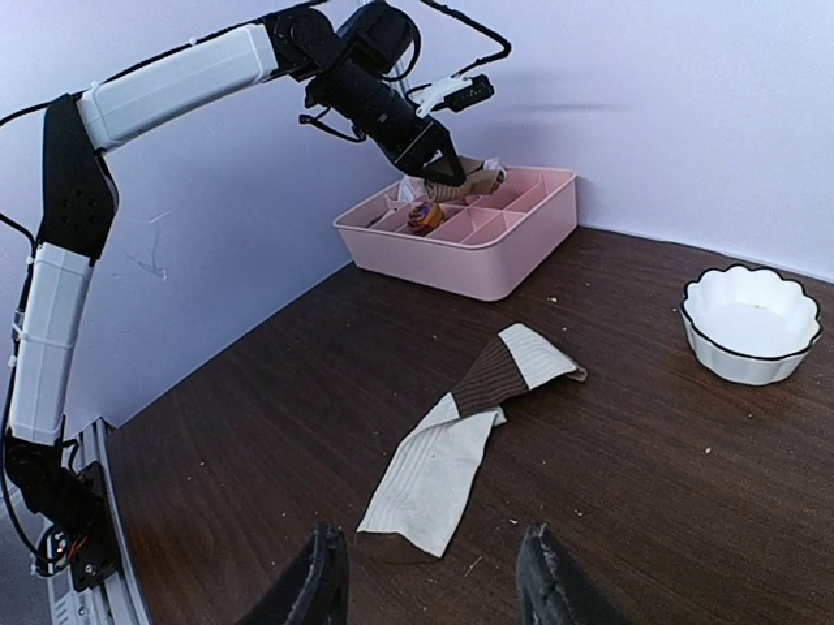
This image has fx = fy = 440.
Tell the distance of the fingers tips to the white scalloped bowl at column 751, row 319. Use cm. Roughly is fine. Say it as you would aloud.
Forty-one centimetres.

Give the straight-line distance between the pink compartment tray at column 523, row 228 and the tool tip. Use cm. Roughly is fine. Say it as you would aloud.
Forty-four centimetres.

